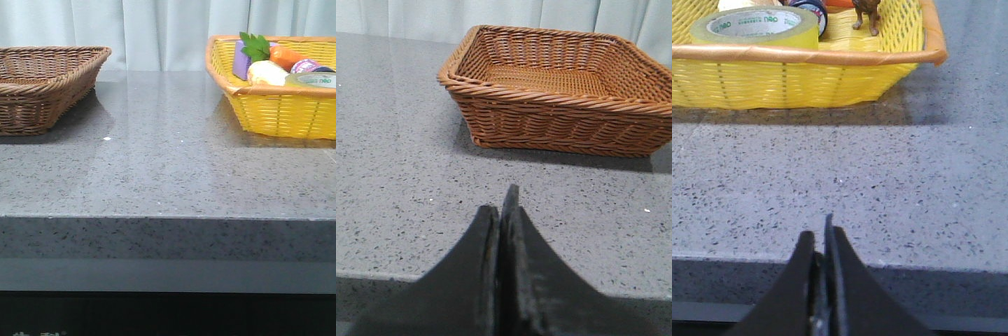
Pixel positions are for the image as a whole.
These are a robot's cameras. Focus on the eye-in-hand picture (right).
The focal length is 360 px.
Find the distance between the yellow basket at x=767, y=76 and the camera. About 10.3 inches.
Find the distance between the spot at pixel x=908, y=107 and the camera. About 11.8 inches.
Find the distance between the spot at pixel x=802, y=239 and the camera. About 4.1 inches.
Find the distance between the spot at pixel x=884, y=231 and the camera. About 7.5 inches.
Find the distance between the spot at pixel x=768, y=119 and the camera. About 11.2 inches.
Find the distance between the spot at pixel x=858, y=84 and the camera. About 10.8 inches.
